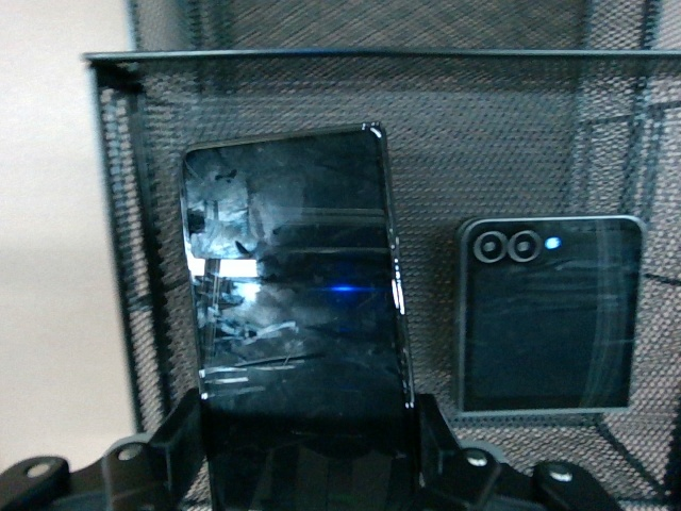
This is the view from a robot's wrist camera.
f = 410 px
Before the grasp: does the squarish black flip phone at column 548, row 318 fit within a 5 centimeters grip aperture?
no

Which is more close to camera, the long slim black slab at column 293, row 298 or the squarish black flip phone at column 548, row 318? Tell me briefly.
Should be the long slim black slab.

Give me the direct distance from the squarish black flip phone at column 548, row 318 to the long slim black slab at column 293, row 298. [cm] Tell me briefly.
Best guess: 10.2 centimeters.

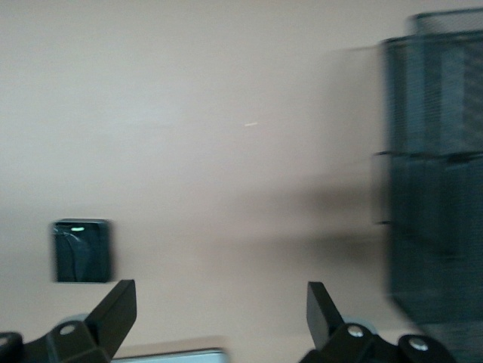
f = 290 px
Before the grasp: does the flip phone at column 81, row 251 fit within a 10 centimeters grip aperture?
yes

